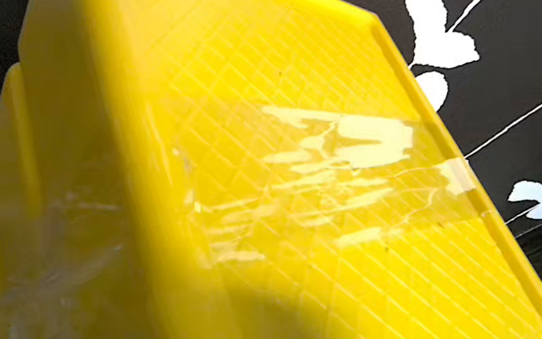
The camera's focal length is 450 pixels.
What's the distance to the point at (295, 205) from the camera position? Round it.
~6 inches
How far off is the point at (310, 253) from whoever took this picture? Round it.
~5 inches
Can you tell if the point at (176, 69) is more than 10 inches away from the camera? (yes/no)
no
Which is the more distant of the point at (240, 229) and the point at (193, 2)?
the point at (193, 2)
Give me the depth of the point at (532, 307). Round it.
~8 inches
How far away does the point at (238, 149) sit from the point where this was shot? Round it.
~5 inches
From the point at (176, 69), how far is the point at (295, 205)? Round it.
~2 inches
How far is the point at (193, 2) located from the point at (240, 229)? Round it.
~4 inches
